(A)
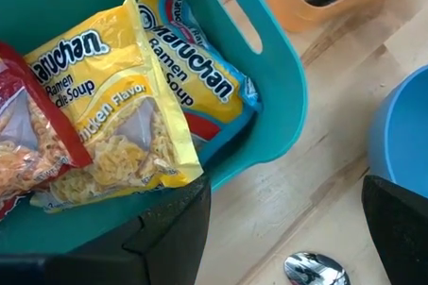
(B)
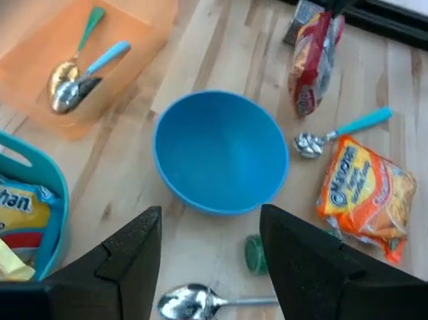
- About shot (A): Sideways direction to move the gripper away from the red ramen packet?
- right
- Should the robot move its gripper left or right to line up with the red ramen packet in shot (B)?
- right
